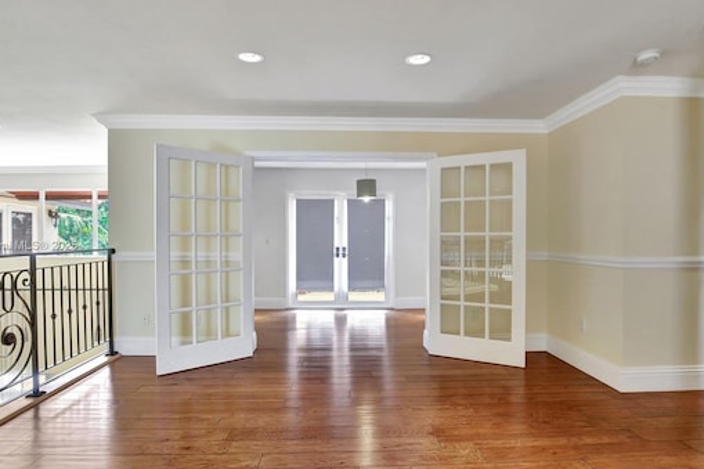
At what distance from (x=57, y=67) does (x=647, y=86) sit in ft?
14.0

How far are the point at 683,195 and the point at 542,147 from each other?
4.41ft

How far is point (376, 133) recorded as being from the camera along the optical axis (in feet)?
13.3

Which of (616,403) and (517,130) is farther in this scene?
(517,130)

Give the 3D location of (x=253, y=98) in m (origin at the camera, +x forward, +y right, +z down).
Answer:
(3.39, -0.84, -1.14)

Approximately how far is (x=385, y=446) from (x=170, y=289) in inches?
91.3

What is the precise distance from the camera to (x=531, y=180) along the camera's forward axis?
4114 mm

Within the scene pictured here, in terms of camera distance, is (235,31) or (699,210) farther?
(699,210)

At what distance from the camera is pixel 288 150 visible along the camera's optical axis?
3.99 meters

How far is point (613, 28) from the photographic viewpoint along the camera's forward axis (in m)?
2.34

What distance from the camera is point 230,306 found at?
3.83 m

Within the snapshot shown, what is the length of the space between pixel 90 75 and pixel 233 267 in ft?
6.30

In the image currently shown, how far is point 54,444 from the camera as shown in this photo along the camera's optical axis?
2.18 m

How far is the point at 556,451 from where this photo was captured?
7.07ft

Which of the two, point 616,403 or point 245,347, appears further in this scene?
point 245,347

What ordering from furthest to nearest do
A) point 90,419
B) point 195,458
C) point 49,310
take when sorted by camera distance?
point 49,310, point 90,419, point 195,458

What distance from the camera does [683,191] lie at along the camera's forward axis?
10.1 ft

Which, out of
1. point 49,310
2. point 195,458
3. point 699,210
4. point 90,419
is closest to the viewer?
point 195,458

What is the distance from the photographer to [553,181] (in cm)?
402

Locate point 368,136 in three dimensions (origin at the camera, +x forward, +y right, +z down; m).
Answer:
(4.03, 0.16, -0.98)

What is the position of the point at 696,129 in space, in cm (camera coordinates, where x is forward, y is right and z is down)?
(310, 260, -79)

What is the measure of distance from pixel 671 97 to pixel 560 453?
2721 millimetres

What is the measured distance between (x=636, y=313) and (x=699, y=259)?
2.03 ft
